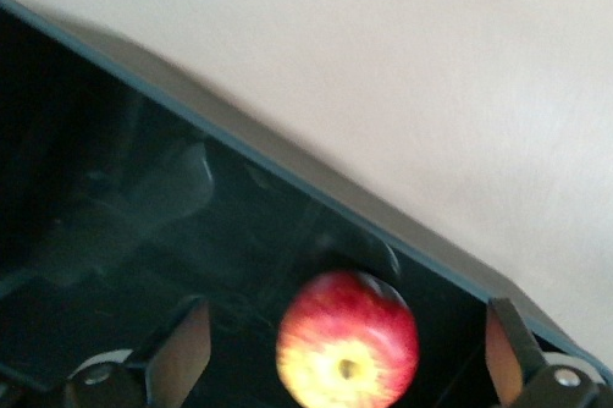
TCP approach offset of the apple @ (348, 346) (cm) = 7
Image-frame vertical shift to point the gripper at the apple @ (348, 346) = down
